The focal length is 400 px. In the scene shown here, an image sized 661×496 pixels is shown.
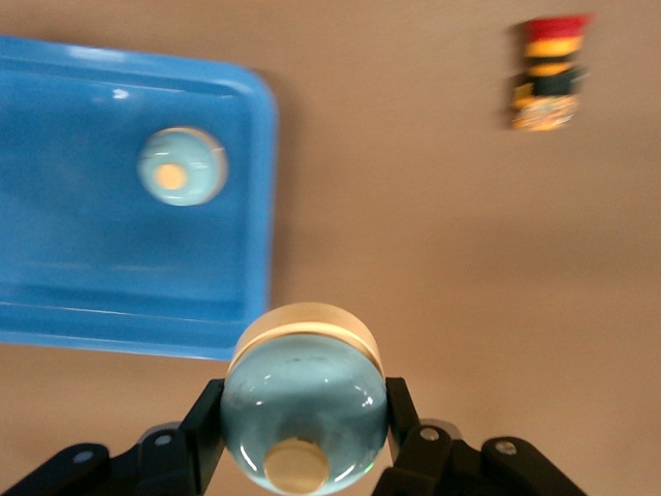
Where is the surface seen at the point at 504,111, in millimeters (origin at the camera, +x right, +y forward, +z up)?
(140, 324, 113)

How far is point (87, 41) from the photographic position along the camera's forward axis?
0.299 metres

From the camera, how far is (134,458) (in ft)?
0.363

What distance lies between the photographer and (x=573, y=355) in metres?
0.426

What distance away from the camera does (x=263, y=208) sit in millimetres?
322

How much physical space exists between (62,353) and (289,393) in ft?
1.334

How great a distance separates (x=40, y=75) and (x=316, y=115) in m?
0.214

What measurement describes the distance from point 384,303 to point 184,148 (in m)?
0.229

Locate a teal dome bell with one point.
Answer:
(305, 398)

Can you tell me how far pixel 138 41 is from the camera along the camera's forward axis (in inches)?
11.80

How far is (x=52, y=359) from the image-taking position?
41.8 centimetres

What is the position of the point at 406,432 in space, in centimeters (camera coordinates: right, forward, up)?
(2.2, 11.8, -5.4)

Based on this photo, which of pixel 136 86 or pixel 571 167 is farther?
pixel 571 167

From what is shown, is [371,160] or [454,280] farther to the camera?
[454,280]

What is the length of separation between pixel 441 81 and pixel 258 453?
11.64 inches

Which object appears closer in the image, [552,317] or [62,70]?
[62,70]

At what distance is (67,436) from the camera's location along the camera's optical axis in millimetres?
463

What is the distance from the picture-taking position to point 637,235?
14.59 inches
